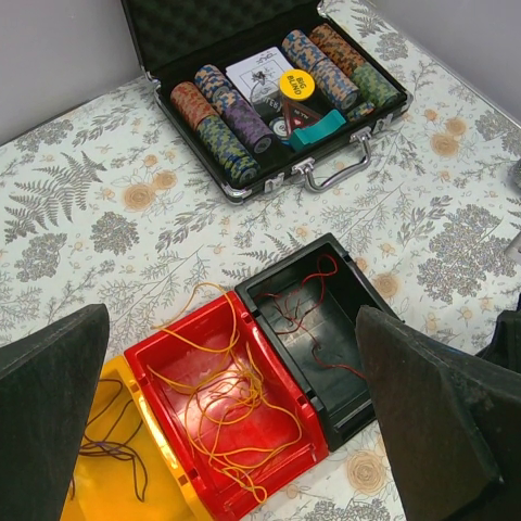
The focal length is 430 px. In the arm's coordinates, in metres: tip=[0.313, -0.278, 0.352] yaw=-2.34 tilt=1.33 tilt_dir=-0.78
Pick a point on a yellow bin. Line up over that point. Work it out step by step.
Yellow bin: at (104, 480)
Going straight down, the gripper lands at: (222, 418)
Gap right in the image ≈ -0.115 m
Gap up in the image ≈ -0.060 m
Image right, in the arm's axes = (cos(yaw), sin(yaw)) = (cos(-2.34), sin(-2.34)) = (-0.696, -0.718)
Image up, in the arm's axes = (-sin(yaw), cos(yaw)) = (0.718, -0.696)
Move = gap right · image right + gap up · image up = -0.115 · (-0.696, -0.718) + (-0.060) · (0.718, -0.696) = (0.037, 0.124) m
New position = tip + move = (0.313, -0.278) + (0.037, 0.124) = (0.350, -0.154) m
Distance to move = √(0.037² + 0.124²) = 0.129 m
Lined up before moving (within 0.02 m)? 0.129 ≥ 0.02, so no
